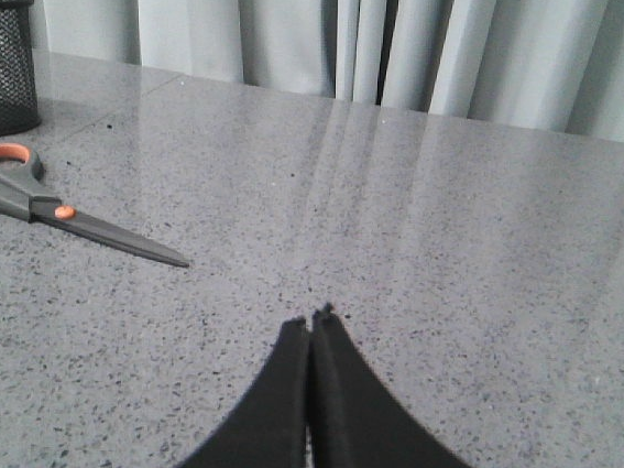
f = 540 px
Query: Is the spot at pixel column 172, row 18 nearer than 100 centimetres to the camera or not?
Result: Yes.
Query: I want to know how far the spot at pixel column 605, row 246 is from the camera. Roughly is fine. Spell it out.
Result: Thirty-seven centimetres.
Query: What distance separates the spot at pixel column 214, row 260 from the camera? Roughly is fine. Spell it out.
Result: Twenty-nine centimetres.
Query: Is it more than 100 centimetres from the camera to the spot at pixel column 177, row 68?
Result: No.
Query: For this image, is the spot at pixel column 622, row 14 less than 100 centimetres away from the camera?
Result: Yes.
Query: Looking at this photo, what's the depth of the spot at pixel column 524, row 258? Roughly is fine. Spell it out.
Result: Thirty-four centimetres.
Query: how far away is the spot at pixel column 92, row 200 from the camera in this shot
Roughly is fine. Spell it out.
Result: Thirty-four centimetres.
